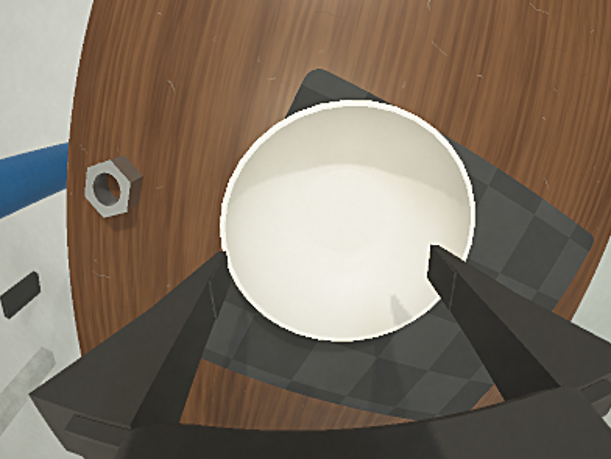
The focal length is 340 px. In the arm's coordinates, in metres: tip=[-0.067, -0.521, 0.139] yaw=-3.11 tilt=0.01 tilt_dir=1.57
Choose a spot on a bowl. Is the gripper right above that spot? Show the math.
Bowl: at (345, 219)
Where the gripper would land: (321, 208)
Offset right in the picture ≈ 0.016 m
Offset up in the picture ≈ -0.009 m
Picture right, in the arm's axes = (cos(yaw), sin(yaw)) = (cos(-3.11), sin(-3.11)) = (-1.000, -0.032)
Picture up, in the arm's axes = (-sin(yaw), cos(yaw)) = (0.032, -1.000)
Move = offset right * picture right + offset up * picture up = 0.016 * (-1.000, -0.032) + (-0.009) * (0.032, -1.000) = (-0.016, 0.008) m
Goal = tip + move = (-0.067, -0.521) + (-0.016, 0.008) = (-0.083, -0.513) m
Distance to move = sqrt((-0.016)^2 + 0.008^2) = 0.018 m
Lined up (within 0.02 m)? 0.018 < 0.02, so yes
